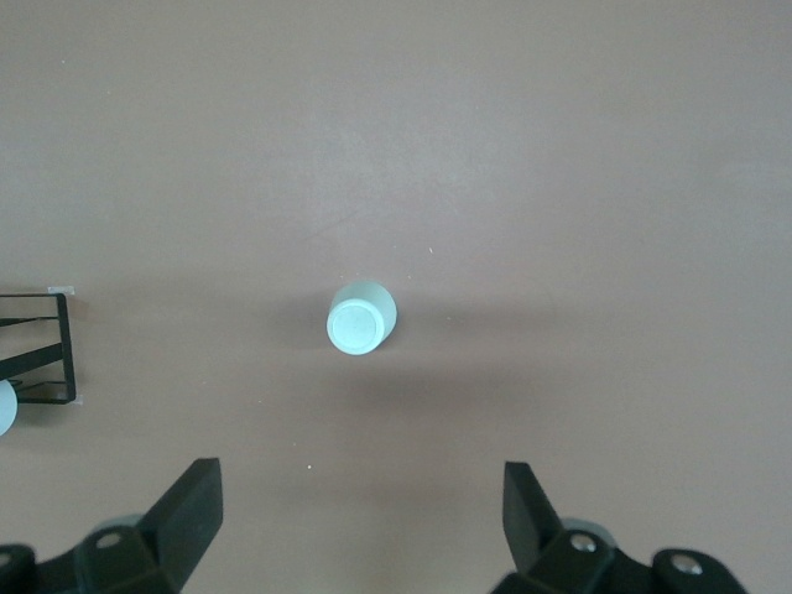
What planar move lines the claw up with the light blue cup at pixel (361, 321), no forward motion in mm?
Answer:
left 22 / up 3
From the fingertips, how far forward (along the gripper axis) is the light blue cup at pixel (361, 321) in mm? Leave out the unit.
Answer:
305
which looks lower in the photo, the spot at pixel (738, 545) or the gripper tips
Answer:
the spot at pixel (738, 545)
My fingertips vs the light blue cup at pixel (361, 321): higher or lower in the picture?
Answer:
lower
